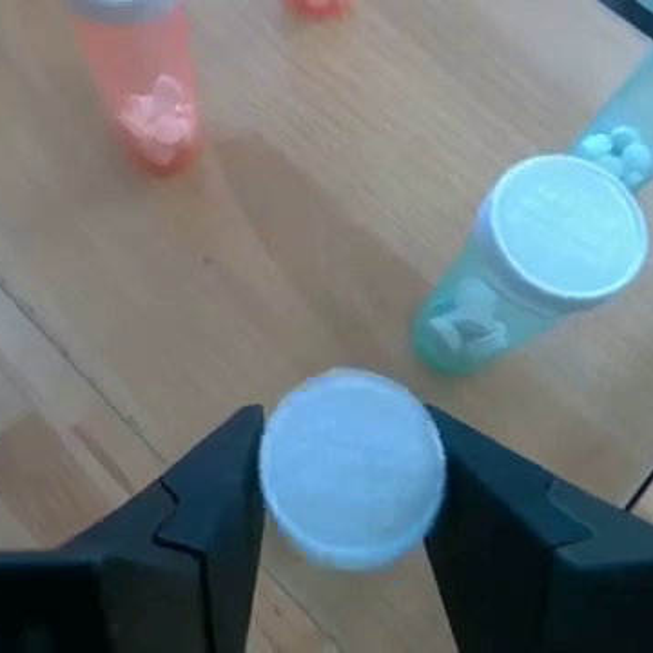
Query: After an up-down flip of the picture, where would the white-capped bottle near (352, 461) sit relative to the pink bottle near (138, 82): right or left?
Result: right
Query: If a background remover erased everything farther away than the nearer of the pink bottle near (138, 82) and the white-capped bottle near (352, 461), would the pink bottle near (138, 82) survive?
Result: no
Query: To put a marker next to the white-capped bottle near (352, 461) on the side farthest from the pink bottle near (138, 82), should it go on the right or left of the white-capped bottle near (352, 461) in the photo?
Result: right
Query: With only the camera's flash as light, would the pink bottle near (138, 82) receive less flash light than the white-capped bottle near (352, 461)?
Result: yes
